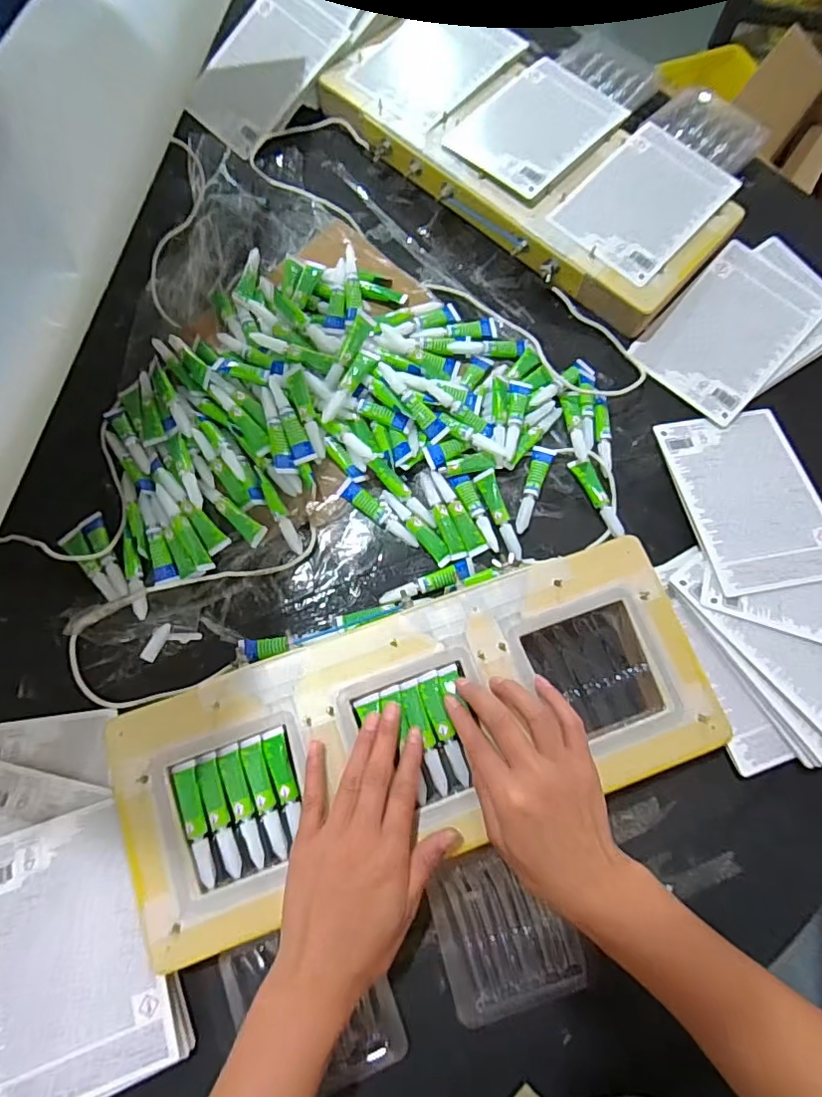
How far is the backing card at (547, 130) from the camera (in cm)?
55.8
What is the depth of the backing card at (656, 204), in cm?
53.8
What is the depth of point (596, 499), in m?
0.479
